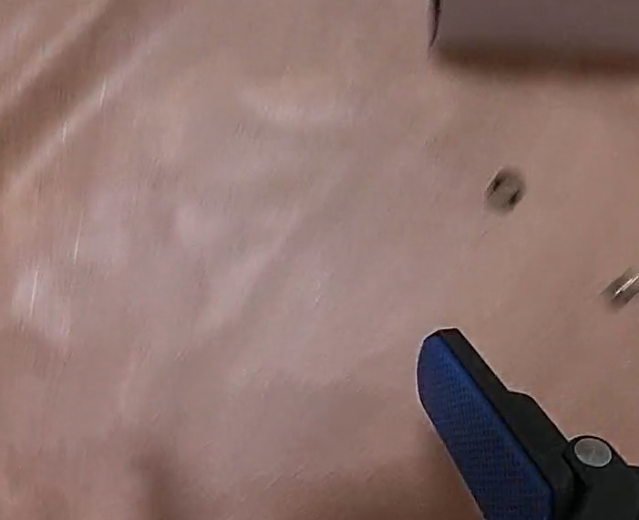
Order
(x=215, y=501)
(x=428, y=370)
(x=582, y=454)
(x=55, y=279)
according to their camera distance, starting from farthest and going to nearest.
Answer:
1. (x=55, y=279)
2. (x=215, y=501)
3. (x=428, y=370)
4. (x=582, y=454)

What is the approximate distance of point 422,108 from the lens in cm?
22.9

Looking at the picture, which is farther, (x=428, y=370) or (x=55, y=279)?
(x=55, y=279)

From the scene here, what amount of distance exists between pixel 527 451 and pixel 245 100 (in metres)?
0.193

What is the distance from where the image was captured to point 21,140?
228 mm

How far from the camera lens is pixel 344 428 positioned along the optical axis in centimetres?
19.8

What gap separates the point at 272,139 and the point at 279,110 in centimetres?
1.4

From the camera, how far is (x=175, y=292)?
8.34 inches

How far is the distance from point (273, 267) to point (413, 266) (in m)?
0.053

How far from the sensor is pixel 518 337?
0.204 m

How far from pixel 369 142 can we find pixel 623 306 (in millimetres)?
127

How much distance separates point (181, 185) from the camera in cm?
22.4

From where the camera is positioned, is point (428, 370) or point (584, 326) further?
point (584, 326)

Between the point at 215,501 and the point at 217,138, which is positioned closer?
the point at 215,501

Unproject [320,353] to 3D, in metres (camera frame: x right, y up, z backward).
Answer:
(0.001, -0.034, -0.205)

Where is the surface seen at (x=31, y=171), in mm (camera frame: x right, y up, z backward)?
(-129, 38, -226)

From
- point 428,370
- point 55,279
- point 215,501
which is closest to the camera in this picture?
point 428,370

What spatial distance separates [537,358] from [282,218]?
0.377 ft

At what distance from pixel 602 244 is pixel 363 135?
0.366ft

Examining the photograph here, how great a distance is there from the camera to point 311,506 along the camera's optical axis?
0.625ft

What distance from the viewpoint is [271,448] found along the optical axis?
196 millimetres

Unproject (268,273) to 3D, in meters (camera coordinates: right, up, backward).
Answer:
(-0.019, -0.005, -0.213)

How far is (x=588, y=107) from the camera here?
0.744ft
